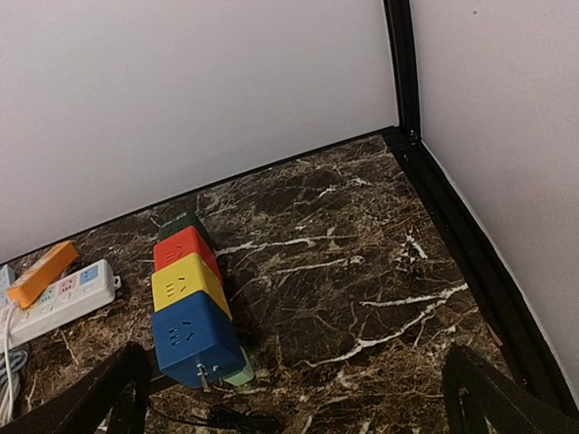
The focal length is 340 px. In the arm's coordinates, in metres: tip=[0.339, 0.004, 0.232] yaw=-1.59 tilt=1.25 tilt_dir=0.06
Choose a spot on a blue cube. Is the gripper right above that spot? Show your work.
Blue cube: at (196, 340)
Spot straight below the gripper: (366, 432)
Offset right in the image ~ -0.119 m
Offset up in the image ~ 0.064 m
Image right, in the arm's axes = (cos(yaw), sin(yaw)) = (cos(-1.59), sin(-1.59)) = (-0.019, -1.000)
Image up, in the arm's axes = (-sin(yaw), cos(yaw)) = (1.000, -0.019)
Move = offset right * image right + offset up * image up = -0.119 * (-0.019, -1.000) + 0.064 * (1.000, -0.019) = (0.066, 0.118) m
Goal = tip + move = (0.339, 0.004) + (0.066, 0.118) = (0.405, 0.122) m
Distance to move = sqrt(0.066**2 + 0.118**2) = 0.135 m
Lined up (within 0.02 m)? 0.135 >= 0.02, so no
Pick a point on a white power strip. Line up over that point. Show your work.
White power strip: at (88, 289)
Spot straight below the gripper: (366, 432)
Offset right in the image ~ -0.357 m
Offset up in the image ~ 0.161 m
Image right, in the arm's axes = (cos(yaw), sin(yaw)) = (cos(-1.59), sin(-1.59)) = (-0.019, -1.000)
Image up, in the arm's axes = (-sin(yaw), cos(yaw)) = (1.000, -0.019)
Move = offset right * image right + offset up * image up = -0.357 * (-0.019, -1.000) + 0.161 * (1.000, -0.019) = (0.168, 0.354) m
Goal = tip + move = (0.339, 0.004) + (0.168, 0.354) = (0.507, 0.358) m
Distance to move = sqrt(0.168**2 + 0.354**2) = 0.392 m
Lined up already (within 0.02 m)? 0.392 >= 0.02, so no
